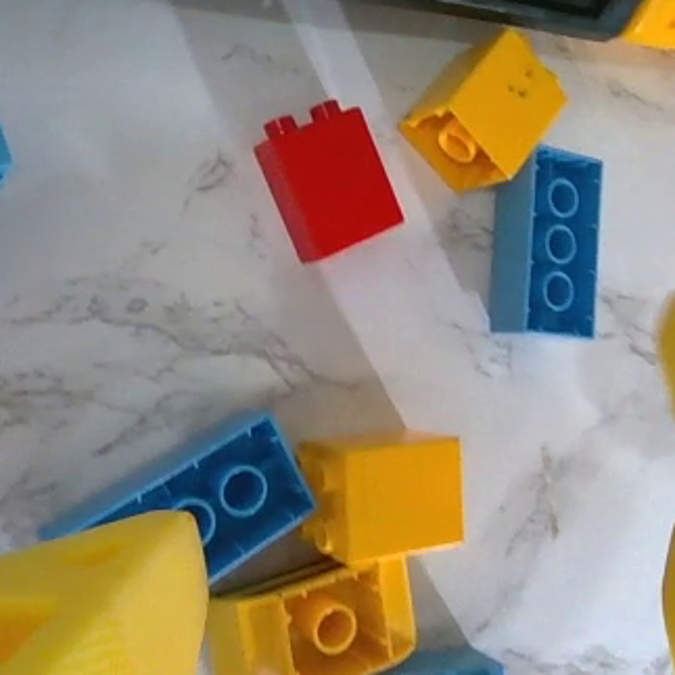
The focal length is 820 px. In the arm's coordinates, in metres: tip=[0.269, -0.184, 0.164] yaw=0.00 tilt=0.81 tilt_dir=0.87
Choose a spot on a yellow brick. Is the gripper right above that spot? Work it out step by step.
Yellow brick: pixel (483, 118)
Going straight down, the gripper lands at: (125, 443)
Offset right in the picture ≈ 0.096 m
Offset up in the picture ≈ 0.098 m
Picture right, in the arm's axes = (cos(yaw), sin(yaw)) = (cos(0.00), sin(0.00)) = (1.000, 0.000)
Picture up, in the arm's axes = (-sin(yaw), cos(yaw)) = (0.000, 1.000)
Move = offset right · picture right + offset up · picture up = 0.096 · (1.000, 0.000) + 0.098 · (0.000, 1.000) = (0.096, 0.098) m
Target = tip + move = (0.269, -0.184) + (0.096, 0.098) = (0.365, -0.086) m
Distance to move = √(0.096² + 0.098²) = 0.137 m
Lined up (within 0.02 m)? 0.137 ≥ 0.02, so no
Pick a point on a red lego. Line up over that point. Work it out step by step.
Red lego: pixel (327, 176)
Going straight down, the gripper lands at: (125, 443)
Offset right in the picture ≈ 0.051 m
Offset up in the picture ≈ 0.077 m
Picture right, in the arm's axes = (cos(yaw), sin(yaw)) = (cos(0.00), sin(0.00)) = (1.000, 0.000)
Picture up, in the arm's axes = (-sin(yaw), cos(yaw)) = (0.000, 1.000)
Move = offset right · picture right + offset up · picture up = 0.051 · (1.000, 0.000) + 0.077 · (0.000, 1.000) = (0.051, 0.077) m
Target = tip + move = (0.269, -0.184) + (0.051, 0.077) = (0.320, -0.107) m
Distance to move = √(0.051² + 0.077²) = 0.092 m
Lined up before the move (within 0.02 m)? 0.092 ≥ 0.02, so no
